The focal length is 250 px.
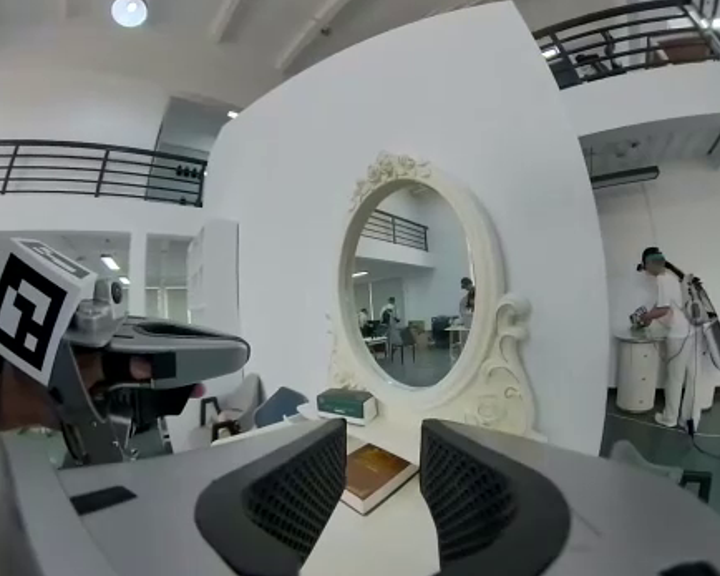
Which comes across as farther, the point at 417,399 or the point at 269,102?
the point at 269,102

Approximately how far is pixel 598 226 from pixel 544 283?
153 mm

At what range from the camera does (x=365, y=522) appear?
1.236 feet

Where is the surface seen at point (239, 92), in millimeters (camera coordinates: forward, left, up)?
(3812, 2293, 3631)

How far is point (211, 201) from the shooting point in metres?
2.80

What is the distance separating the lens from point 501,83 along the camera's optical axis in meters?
0.46

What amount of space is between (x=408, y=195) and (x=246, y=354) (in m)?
0.60

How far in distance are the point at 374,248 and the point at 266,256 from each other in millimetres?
832

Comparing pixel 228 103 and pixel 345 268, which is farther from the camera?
pixel 228 103

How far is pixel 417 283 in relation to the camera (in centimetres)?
65.1

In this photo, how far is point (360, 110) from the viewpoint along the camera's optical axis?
815 millimetres

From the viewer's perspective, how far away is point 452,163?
1.833 ft

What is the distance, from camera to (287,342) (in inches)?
46.44

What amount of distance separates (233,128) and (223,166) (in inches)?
17.16

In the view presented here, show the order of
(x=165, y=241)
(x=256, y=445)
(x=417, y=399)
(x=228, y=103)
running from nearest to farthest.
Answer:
1. (x=256, y=445)
2. (x=417, y=399)
3. (x=165, y=241)
4. (x=228, y=103)

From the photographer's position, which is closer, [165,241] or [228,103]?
[165,241]

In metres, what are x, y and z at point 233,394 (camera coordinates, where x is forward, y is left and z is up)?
(1.600, 0.901, -0.736)

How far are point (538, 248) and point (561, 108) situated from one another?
0.32 metres

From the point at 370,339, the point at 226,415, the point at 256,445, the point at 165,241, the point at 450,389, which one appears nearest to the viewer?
the point at 256,445

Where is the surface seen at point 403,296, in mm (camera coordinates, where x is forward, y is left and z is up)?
(686, -121, -23)

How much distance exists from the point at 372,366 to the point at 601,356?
0.60m

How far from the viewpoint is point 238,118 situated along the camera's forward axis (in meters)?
2.25

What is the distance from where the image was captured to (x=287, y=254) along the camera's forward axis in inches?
46.01
